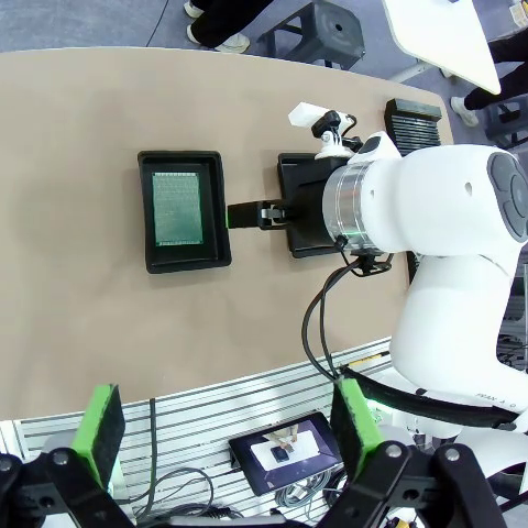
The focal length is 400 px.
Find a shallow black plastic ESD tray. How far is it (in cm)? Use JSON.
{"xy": [212, 253], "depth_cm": 65.8}
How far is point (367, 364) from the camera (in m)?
0.96
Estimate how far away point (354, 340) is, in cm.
77.8
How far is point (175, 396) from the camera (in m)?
0.77
